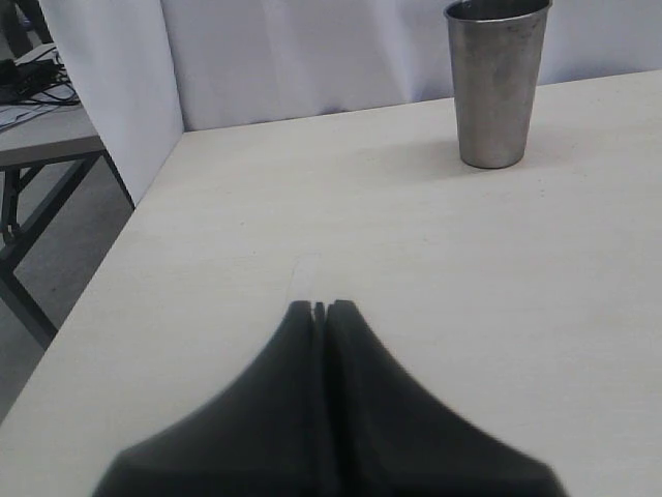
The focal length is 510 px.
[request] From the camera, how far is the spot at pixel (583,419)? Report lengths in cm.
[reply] 28.0 cm, roughly.
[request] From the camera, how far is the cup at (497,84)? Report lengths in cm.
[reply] 44.6 cm, roughly.
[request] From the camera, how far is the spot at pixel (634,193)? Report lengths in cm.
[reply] 43.3 cm, roughly.
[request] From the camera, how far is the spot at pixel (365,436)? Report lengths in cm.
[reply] 6.3 cm, roughly.
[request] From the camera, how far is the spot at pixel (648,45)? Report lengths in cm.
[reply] 62.3 cm, roughly.
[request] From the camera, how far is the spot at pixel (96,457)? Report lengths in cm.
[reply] 31.1 cm, roughly.
